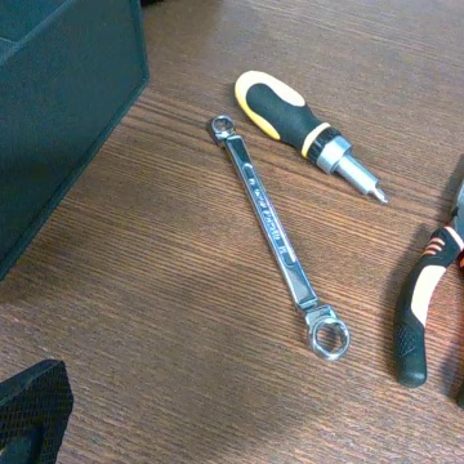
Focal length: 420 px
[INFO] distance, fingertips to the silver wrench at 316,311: 113mm
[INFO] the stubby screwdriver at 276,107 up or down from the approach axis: up
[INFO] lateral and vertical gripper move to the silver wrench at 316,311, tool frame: right 22mm; down 50mm
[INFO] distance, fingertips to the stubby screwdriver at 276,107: 191mm
